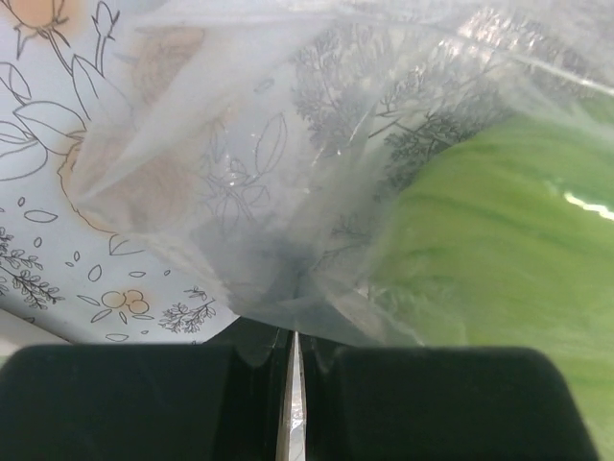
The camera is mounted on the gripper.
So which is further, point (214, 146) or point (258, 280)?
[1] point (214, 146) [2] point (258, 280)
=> 2
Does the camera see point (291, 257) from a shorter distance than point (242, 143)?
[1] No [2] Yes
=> 1
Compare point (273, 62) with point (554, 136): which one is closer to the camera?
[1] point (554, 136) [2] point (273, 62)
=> 2
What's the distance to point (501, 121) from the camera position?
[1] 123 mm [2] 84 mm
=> 1
